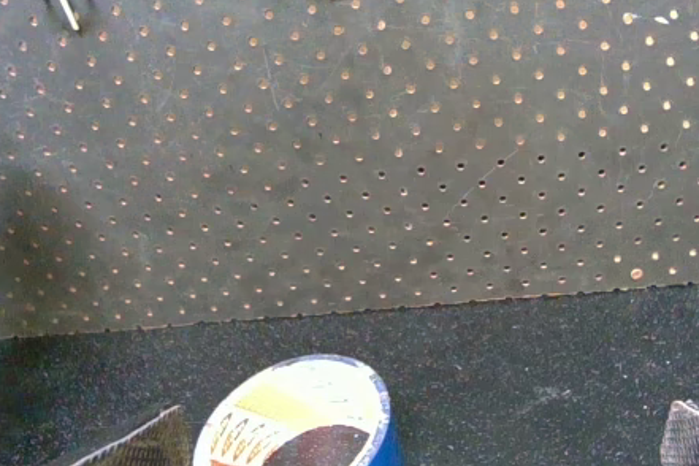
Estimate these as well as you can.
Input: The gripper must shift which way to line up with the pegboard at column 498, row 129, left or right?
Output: Right.
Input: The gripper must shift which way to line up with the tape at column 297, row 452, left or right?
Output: Left.
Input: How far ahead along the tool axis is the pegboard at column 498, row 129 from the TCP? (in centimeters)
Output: 25.3 centimeters.
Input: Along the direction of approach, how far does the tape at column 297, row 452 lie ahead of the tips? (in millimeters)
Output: 120 millimeters.
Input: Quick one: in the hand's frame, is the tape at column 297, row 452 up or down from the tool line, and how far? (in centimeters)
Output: Down 15.4 centimeters.
